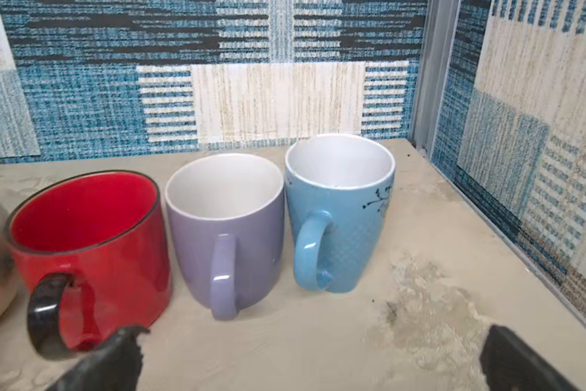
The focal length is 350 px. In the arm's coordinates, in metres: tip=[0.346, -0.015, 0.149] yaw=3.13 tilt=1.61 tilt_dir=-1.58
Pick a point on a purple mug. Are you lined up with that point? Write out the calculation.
Purple mug: at (227, 231)
Spot straight below the gripper: below the picture
Offset right in the picture ≈ -0.050 m
Offset up in the picture ≈ 0.119 m
Picture right, in the arm's axes = (cos(yaw), sin(yaw)) = (cos(3.13), sin(3.13)) = (-1.000, 0.012)
Picture up, in the arm's axes = (-sin(yaw), cos(yaw)) = (-0.012, -1.000)
Move = offset right × picture right + offset up × picture up = -0.050 × (-1.000, 0.012) + 0.119 × (-0.012, -1.000) = (0.049, -0.120) m
Target = tip + move = (0.346, -0.015) + (0.049, -0.120) = (0.395, -0.135) m
Distance to move = √(0.049² + (-0.120)²) = 0.130 m
Lined up (within 0.02 m)? 0.130 ≥ 0.02, so no
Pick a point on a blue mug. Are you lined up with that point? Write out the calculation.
Blue mug: at (338, 216)
Spot straight below the gripper: below the picture
Offset right in the picture ≈ 0.021 m
Offset up in the picture ≈ 0.129 m
Picture right, in the arm's axes = (cos(yaw), sin(yaw)) = (cos(3.13), sin(3.13)) = (-1.000, 0.012)
Picture up, in the arm's axes = (-sin(yaw), cos(yaw)) = (-0.012, -1.000)
Move = offset right × picture right + offset up × picture up = 0.021 × (-1.000, 0.012) + 0.129 × (-0.012, -1.000) = (-0.023, -0.129) m
Target = tip + move = (0.346, -0.015) + (-0.023, -0.129) = (0.323, -0.144) m
Distance to move = √((-0.023)² + (-0.129)²) = 0.131 m
Lined up (within 0.02 m)? 0.131 ≥ 0.02, so no
